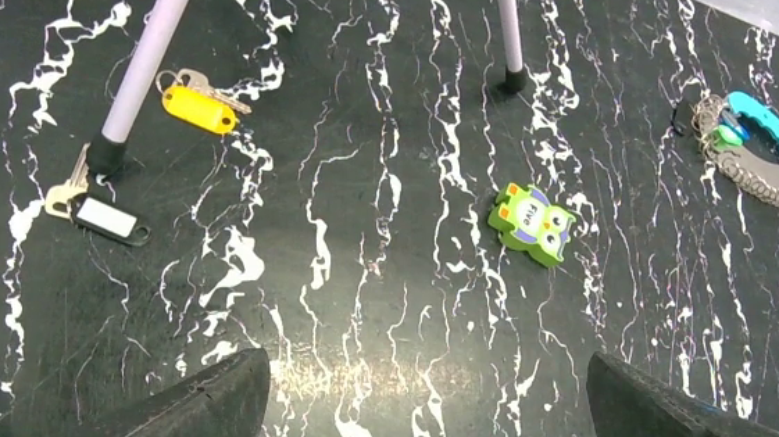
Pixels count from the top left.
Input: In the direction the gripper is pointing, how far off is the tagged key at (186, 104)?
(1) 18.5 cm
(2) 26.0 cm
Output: 2
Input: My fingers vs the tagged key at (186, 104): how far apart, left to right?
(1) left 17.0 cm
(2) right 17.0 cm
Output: 1
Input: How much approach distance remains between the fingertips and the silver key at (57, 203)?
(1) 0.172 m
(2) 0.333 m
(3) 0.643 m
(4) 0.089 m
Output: 1
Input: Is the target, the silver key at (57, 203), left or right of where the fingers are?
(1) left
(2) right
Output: 1
